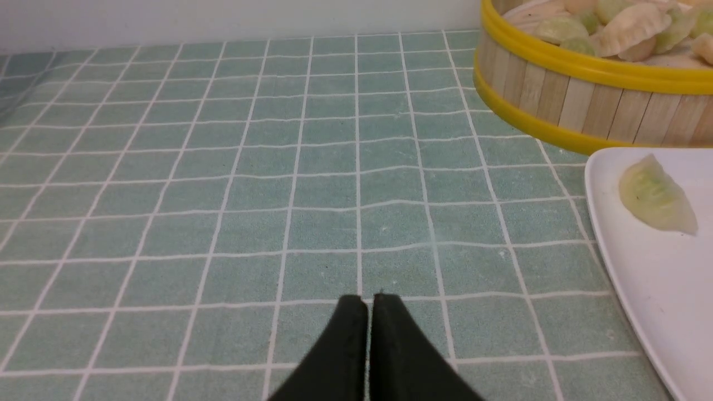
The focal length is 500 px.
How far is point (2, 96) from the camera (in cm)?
49.0
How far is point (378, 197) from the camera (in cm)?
35.1
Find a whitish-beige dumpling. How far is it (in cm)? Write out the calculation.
Pixel: (652, 195)
Endpoints: (628, 168), (683, 232)
Apparent span = sqrt((683 - 628)**2 + (232 - 168)**2) = 84 px
Real span ~ 5.0 cm
Distance from the camera = focal length * real span / apparent span = 500 * 5.0 / 84 = 29.8 cm
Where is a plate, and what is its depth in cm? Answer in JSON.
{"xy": [657, 260], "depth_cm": 29.3}
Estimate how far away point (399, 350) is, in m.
0.088
